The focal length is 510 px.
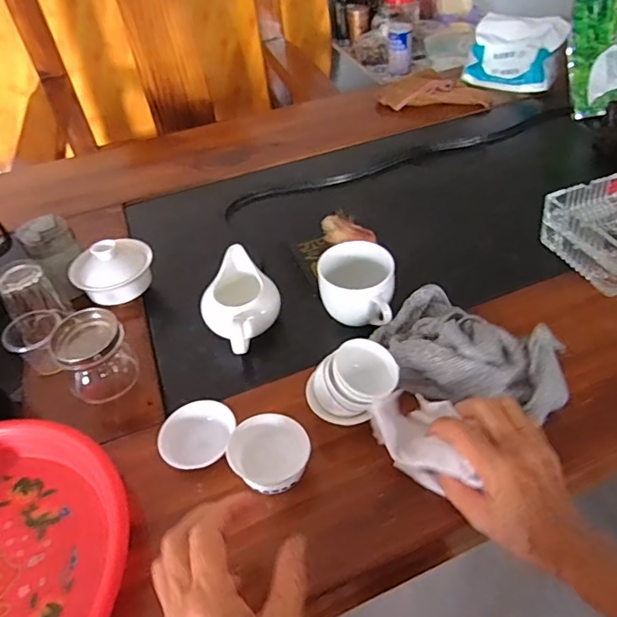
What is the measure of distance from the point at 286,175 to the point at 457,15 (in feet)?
3.983

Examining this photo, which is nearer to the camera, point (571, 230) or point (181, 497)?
point (181, 497)

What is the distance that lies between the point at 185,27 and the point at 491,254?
1131 millimetres

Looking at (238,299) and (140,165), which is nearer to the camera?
(238,299)

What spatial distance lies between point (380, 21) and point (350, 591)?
1.524 metres

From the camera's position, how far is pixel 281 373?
0.525 meters

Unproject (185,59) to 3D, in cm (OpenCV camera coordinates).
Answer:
(-33.2, -68.1, 138.9)

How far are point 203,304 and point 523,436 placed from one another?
32.1 cm

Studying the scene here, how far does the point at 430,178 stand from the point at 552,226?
219 millimetres

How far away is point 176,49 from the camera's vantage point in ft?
4.501

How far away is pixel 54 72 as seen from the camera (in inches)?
53.45

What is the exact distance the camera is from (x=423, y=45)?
1421 mm

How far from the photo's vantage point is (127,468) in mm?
470

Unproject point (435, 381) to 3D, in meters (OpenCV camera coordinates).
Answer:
(0.114, 0.064, 0.452)

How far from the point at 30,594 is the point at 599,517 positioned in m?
1.130

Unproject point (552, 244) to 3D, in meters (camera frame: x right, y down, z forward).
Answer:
(0.285, -0.075, 0.578)

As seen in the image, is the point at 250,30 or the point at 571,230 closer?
the point at 571,230

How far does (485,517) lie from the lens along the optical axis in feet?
1.200

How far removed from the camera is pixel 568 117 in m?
0.823

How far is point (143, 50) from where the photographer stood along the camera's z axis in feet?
4.459

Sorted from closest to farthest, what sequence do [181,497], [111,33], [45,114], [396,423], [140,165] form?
1. [396,423]
2. [181,497]
3. [140,165]
4. [45,114]
5. [111,33]

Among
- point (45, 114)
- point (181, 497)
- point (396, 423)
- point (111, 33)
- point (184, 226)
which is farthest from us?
point (111, 33)

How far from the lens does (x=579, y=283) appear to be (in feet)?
1.778
